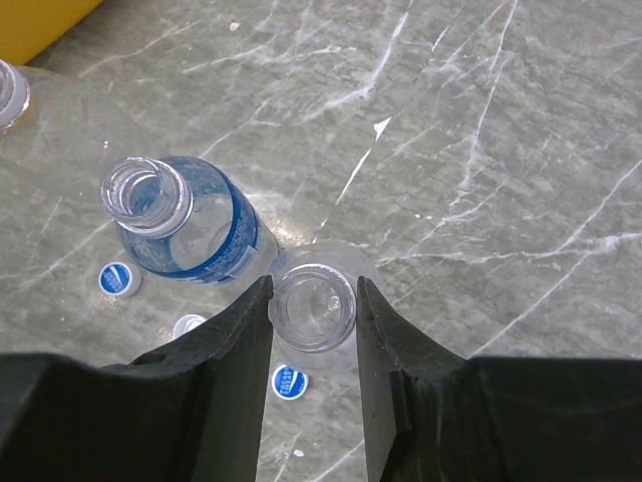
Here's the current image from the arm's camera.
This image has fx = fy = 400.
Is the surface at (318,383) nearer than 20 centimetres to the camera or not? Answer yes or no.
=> No
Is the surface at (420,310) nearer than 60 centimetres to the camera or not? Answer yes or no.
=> Yes
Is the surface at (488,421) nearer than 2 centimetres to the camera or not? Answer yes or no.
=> No
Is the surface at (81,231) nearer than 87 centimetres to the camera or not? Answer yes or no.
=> Yes
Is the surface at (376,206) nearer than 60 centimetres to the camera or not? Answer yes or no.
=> Yes
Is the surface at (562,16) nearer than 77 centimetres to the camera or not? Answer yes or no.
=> Yes
